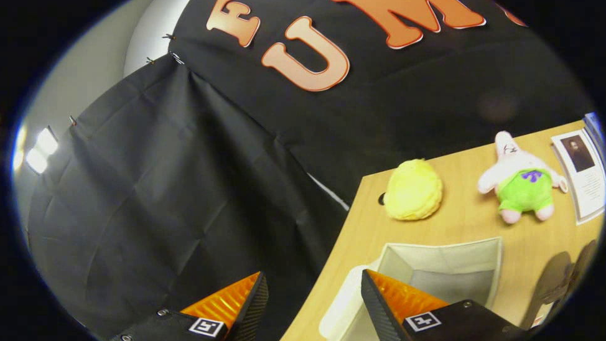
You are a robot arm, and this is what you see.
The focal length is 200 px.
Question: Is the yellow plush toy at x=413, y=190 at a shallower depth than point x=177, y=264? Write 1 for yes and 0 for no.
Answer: 1

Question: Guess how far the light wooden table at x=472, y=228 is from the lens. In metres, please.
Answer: Estimated at 0.314m.

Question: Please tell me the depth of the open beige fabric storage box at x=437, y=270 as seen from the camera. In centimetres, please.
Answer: Estimated at 27.8cm.

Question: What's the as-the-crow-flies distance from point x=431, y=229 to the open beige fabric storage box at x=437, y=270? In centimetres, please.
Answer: Just about 14.7cm.

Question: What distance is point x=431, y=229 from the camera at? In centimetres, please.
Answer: 40.2cm, roughly.

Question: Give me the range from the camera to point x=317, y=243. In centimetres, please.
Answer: Maybe 98.3cm.

